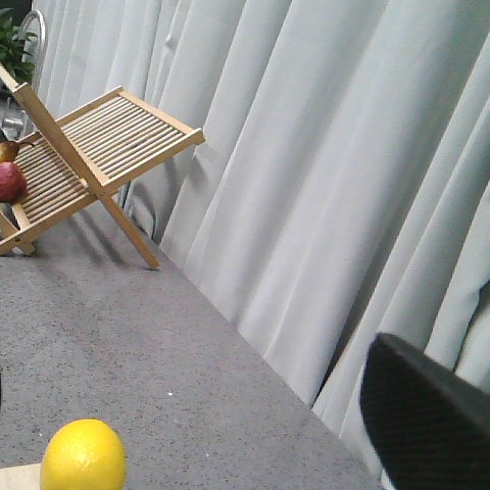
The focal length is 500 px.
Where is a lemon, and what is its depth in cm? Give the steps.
Pixel: (86, 451)
Endpoints: (45, 454), (125, 454)
Size in pixels = 125 - 45 = 80 px
Real size ≈ 5.9 cm
Distance from the camera = focal length · real size / size in pixels = 500 · 5.9 / 80 = 36.9 cm
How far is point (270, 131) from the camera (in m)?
0.77
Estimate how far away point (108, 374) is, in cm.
59.7
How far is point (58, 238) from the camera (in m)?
0.92
